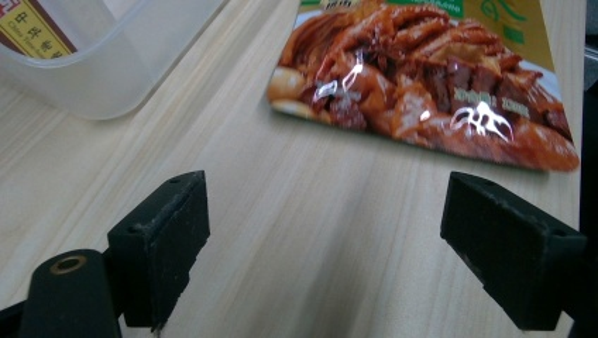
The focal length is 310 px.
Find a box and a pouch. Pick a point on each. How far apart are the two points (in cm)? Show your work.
Box: pixel (31, 27), depth ≈ 13.1 cm
Pouch: pixel (422, 76), depth ≈ 16.4 cm
Gap across the image ≈ 18.1 cm
Depth gap = 16.4 − 13.1 = 3.3 cm
Total distance = √(gap across the image² + depth gap²) = √(18.1² + 3.3²) = 18.4 cm
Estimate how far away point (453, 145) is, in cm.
15.7
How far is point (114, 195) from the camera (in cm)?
14.4
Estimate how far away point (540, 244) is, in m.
0.06
